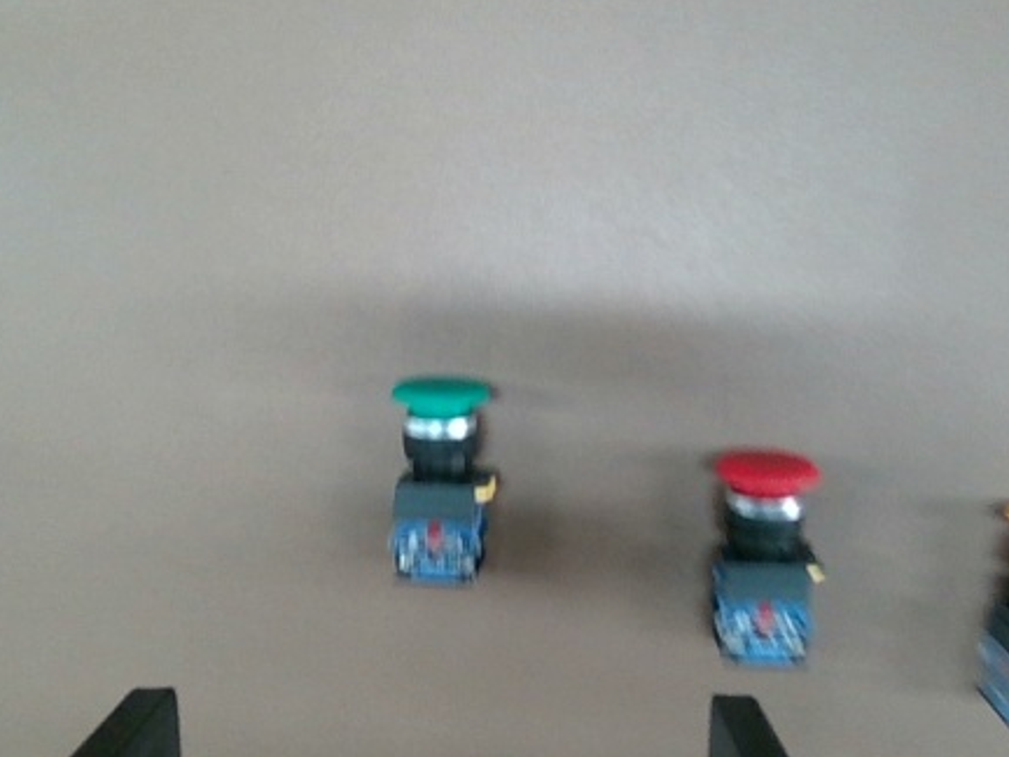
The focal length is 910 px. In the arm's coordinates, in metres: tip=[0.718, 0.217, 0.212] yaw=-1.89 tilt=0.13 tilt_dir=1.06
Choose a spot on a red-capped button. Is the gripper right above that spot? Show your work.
Red-capped button: pixel (757, 473)
Going straight down, the gripper lands at: (547, 485)
Gap right in the picture ≈ 0.082 m
Gap up in the picture ≈ 0.011 m
Picture right, in the arm's axes = (cos(yaw), sin(yaw)) = (cos(-1.89), sin(-1.89)) = (-0.314, -0.949)
Picture up, in the arm's axes = (-sin(yaw), cos(yaw)) = (0.949, -0.314)
Move = gap right * picture right + gap up * picture up = 0.082 * (-0.314, -0.949) + 0.011 * (0.949, -0.314) = (-0.015, -0.081) m
New position = tip + move = (0.718, 0.217) + (-0.015, -0.081) = (0.703, 0.136) m
Length of the move = sqrt((-0.015)^2 + (-0.081)^2) = 0.082 m
Lined up (within 0.02 m)? 0.082 >= 0.02, so no
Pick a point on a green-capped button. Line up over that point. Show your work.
Green-capped button: pixel (442, 398)
Going straight down, the gripper lands at: (547, 485)
Gap right in the picture ≈ -0.036 m
Gap up in the picture ≈ 0.040 m
Picture right, in the arm's axes = (cos(yaw), sin(yaw)) = (cos(-1.89), sin(-1.89)) = (-0.314, -0.949)
Picture up, in the arm's axes = (-sin(yaw), cos(yaw)) = (0.949, -0.314)
Move = gap right * picture right + gap up * picture up = -0.036 * (-0.314, -0.949) + 0.040 * (0.949, -0.314) = (0.049, 0.022) m
New position = tip + move = (0.718, 0.217) + (0.049, 0.022) = (0.767, 0.239) m
Length of the move = sqrt(0.049^2 + 0.022^2) = 0.054 m
Lined up before moving (within 0.02 m)? 0.054 >= 0.02, so no
